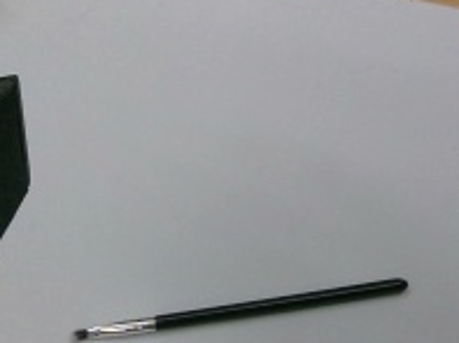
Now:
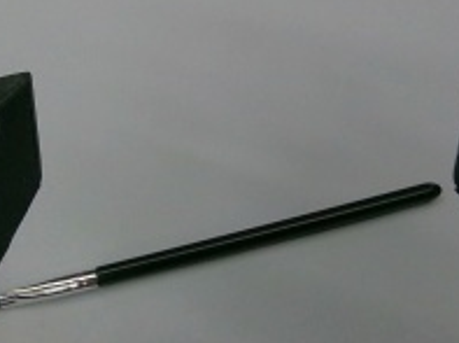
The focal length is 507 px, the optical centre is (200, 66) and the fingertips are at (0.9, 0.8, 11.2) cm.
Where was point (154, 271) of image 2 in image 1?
[197, 323]
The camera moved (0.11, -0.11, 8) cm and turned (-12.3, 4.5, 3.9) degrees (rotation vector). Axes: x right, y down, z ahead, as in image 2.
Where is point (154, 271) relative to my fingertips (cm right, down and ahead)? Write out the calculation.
Match in image 1: (197, 323)
Lens distortion: small
With the camera's turn undone = (197, 323) rotated by (12.3, -4.5, -3.9) degrees = (171, 199)
Disparity in y = 199 - 271 = -72 px
Pixels from centre = 199 - 66 = 133 px
Depth = (focal length * move down - pixels from centre * move ahead) / disparity = (507 * (-0.11) - 133 * 8) / (-72) = (-55.77 - 1064) / (-72) = -1119.77 / (-72) = 15.6 cm
Right of the camera = (x - centre x) * depth / focal length = (154 - 200) * 15.6 / 507 = -1.4 cm
Down from the camera = (y - centre y) * depth / focal length = (271 - 66) * 15.6 / 507 = 6.3 cm
Offset = (right, down, depth) - fingertips = (-1.4, 6.3, 15.6) - (0.9, 0.8, 11.2) = (-2.3, 5.5, 4.4) cm
If I closed now, would that point be between the fingertips? no
